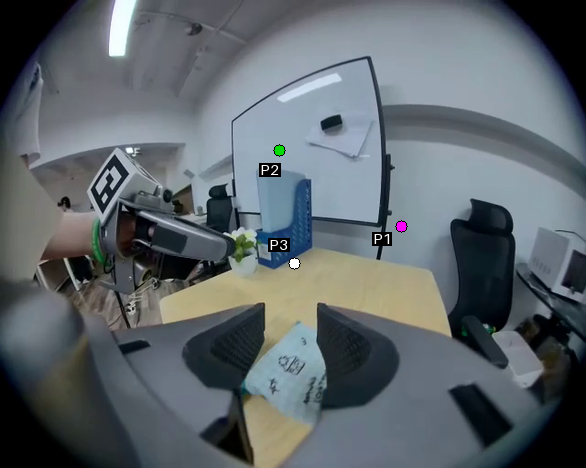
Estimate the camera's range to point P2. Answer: 79.3 cm.
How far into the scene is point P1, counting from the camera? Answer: 73.9 cm.
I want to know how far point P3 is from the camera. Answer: 49.8 cm.
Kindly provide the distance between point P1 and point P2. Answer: 91.5 cm.
